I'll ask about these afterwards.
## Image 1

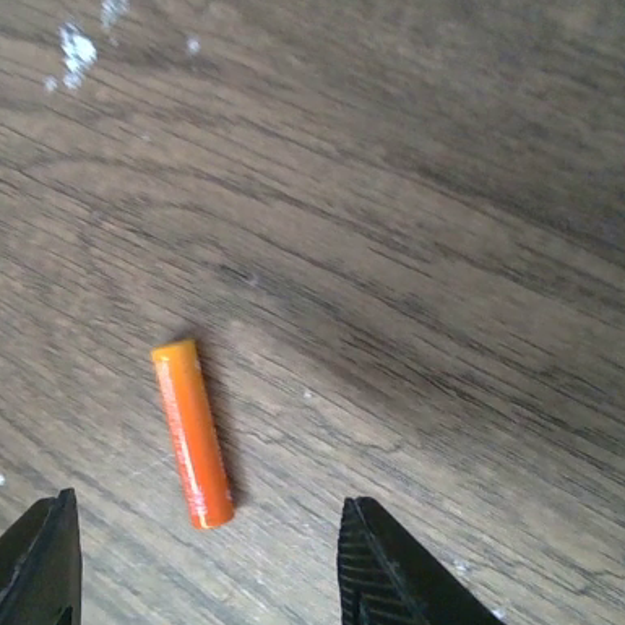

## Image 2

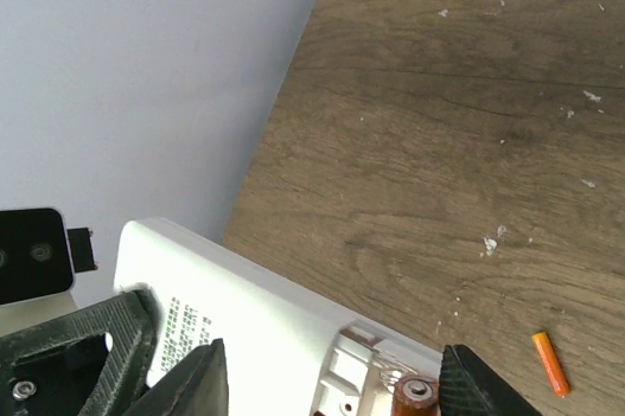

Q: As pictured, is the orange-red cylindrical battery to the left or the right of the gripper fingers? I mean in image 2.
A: right
